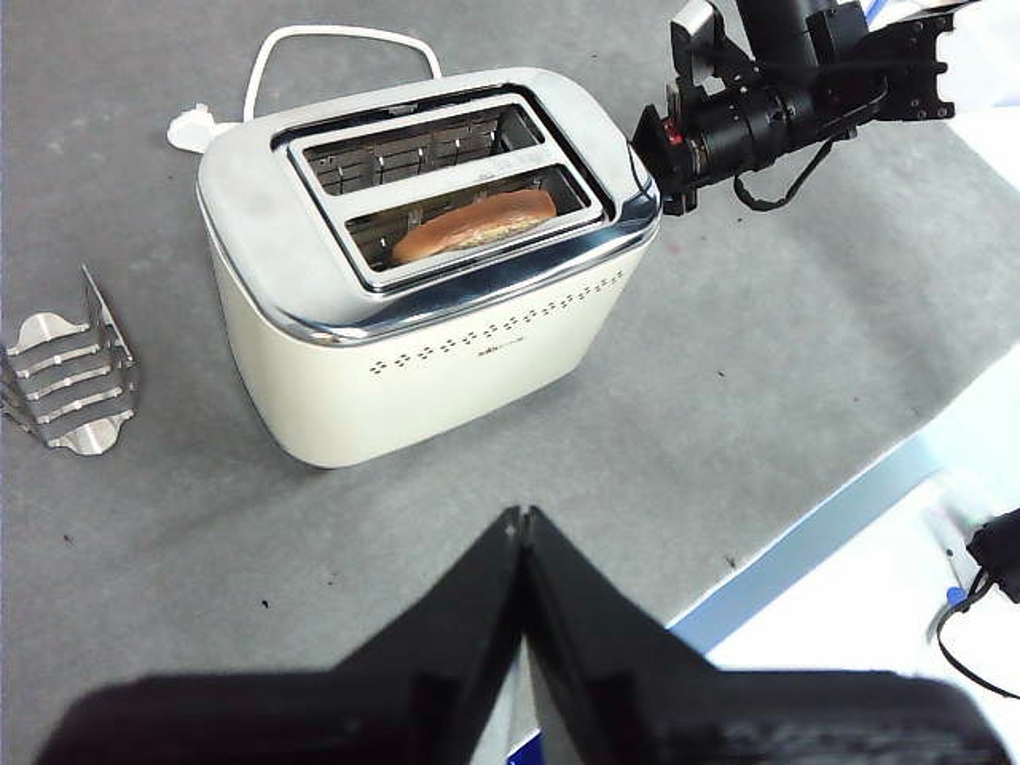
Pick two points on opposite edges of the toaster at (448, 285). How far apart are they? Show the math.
Actual span ≈ 21.8 cm
Edges: (398, 86), (481, 415)
Apparent span = sqrt((481 - 398)^2 + (415 - 86)^2) = 339 px
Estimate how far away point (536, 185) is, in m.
0.429
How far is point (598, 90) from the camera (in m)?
0.755
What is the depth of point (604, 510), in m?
0.522
